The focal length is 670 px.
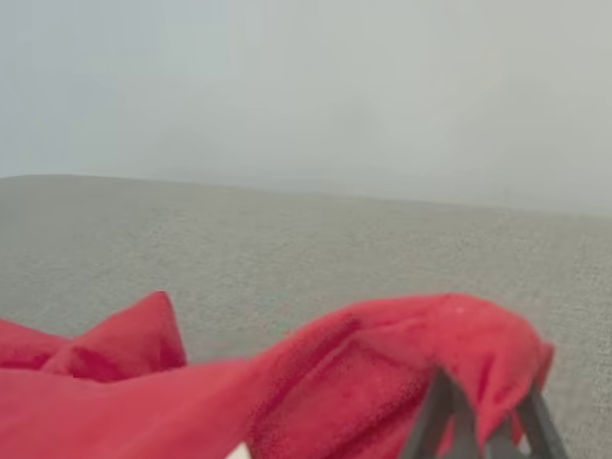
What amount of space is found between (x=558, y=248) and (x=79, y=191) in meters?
0.38

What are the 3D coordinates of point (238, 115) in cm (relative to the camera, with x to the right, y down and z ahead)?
(-5.5, -10.1, 67.3)

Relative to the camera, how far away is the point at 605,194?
0.47 m

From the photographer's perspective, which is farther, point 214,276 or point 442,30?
point 442,30

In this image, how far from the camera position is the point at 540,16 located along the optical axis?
0.46 metres

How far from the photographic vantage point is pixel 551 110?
1.566 ft

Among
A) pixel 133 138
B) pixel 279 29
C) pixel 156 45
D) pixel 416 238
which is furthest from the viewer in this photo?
pixel 133 138

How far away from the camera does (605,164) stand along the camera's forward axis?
1.525 feet

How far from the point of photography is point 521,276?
0.29 m

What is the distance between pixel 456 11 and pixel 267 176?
260 mm

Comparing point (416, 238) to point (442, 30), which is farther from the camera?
point (442, 30)

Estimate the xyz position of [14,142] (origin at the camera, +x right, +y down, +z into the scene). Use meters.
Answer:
(-0.318, -0.090, 0.899)

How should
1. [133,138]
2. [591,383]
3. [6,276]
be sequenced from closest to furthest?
[591,383]
[6,276]
[133,138]

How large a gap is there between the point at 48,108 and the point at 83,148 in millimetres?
51

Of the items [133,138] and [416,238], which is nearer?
[416,238]

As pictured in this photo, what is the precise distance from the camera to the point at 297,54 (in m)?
0.60

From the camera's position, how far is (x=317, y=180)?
0.65 meters

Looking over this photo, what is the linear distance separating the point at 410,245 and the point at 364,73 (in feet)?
0.85

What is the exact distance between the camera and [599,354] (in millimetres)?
222

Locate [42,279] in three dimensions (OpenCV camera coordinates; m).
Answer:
(-0.136, 0.030, 0.406)

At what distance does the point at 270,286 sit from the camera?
13.09 inches

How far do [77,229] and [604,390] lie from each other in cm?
35.9

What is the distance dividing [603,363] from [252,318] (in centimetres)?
15.6
